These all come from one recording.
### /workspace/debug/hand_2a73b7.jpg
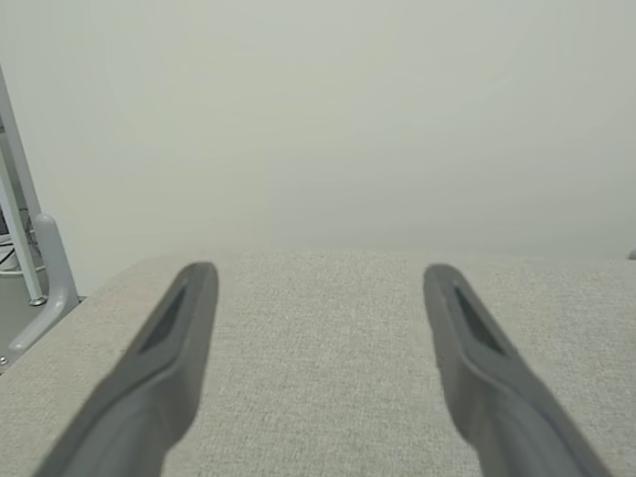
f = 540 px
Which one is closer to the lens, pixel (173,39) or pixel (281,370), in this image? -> Pretty sure it's pixel (281,370).
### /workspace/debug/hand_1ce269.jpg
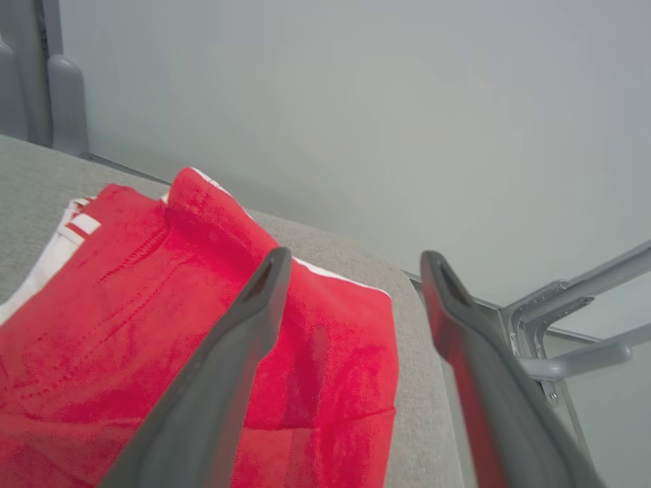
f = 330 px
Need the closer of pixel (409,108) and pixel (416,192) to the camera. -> Pixel (409,108) is closer.
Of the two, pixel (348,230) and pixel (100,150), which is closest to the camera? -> Pixel (100,150) is closer to the camera.
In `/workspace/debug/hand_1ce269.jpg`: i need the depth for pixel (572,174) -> Roughly 50.9 cm.
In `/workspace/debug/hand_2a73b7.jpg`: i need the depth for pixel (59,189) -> Approximately 90.5 cm.
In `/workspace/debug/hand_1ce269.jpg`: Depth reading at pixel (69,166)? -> 23.5 cm from the camera.
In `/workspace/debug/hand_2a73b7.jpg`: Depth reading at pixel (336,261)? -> Looks like 48.9 cm.
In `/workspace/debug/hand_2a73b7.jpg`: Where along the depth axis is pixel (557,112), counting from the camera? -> I'd say 66.7 cm.
